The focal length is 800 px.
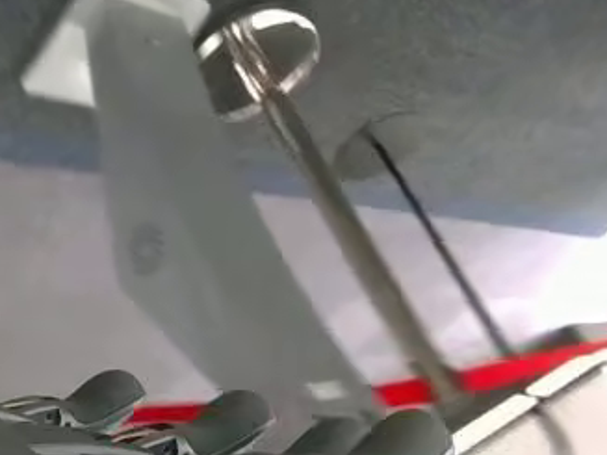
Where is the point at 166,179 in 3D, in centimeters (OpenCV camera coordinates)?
(-24.3, -8.5, 139.3)

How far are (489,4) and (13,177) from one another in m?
1.461

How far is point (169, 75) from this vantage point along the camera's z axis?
5.331ft

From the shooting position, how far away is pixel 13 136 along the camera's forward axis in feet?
6.425

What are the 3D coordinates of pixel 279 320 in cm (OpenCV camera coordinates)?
(-4.3, 15.5, 133.4)

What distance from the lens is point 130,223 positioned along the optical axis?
4.738ft

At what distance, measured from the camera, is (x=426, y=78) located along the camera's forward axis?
263.7 centimetres

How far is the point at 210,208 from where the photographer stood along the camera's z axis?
141.9 centimetres

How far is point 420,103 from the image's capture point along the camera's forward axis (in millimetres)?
2739

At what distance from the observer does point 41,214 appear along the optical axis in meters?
2.288

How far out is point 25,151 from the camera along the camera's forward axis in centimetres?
202.2

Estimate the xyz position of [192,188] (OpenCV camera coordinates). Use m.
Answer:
(-0.202, -0.070, 1.428)

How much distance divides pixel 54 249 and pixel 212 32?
926 millimetres

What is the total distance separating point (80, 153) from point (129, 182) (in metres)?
0.763

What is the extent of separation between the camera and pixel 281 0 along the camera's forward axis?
200.7 cm
